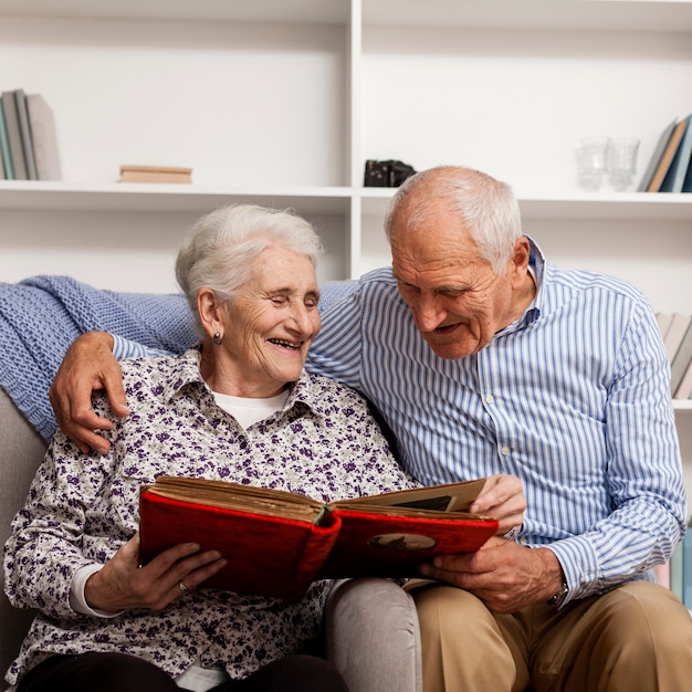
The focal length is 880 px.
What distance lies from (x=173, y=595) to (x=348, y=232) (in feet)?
4.99

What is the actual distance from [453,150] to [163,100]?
909 mm

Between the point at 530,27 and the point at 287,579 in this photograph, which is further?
the point at 530,27

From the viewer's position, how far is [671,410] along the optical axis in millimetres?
1562

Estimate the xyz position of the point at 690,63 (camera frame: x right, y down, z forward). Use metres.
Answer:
(1.09, -0.89, 2.79)

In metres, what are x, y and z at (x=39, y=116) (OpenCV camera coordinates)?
(-0.86, -0.64, 2.48)

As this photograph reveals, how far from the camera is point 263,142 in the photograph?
2734 millimetres

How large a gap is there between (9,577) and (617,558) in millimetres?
980

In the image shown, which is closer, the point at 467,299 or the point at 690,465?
the point at 467,299

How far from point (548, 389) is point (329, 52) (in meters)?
1.55

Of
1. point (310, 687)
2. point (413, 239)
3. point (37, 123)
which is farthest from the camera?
point (37, 123)

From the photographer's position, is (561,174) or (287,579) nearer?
(287,579)

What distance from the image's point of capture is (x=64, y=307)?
73.3 inches

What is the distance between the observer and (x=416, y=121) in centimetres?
276

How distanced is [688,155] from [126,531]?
77.1 inches

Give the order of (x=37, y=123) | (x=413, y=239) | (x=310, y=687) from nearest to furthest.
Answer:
(x=310, y=687)
(x=413, y=239)
(x=37, y=123)

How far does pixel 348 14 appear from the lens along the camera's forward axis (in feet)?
8.52

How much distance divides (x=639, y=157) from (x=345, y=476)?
1735mm

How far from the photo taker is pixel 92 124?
2686mm

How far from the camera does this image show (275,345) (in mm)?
1620

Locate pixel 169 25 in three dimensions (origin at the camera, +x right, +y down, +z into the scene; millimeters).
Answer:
(-536, -973, 2688)

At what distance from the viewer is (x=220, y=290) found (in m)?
1.64

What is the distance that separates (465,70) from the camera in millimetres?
2754
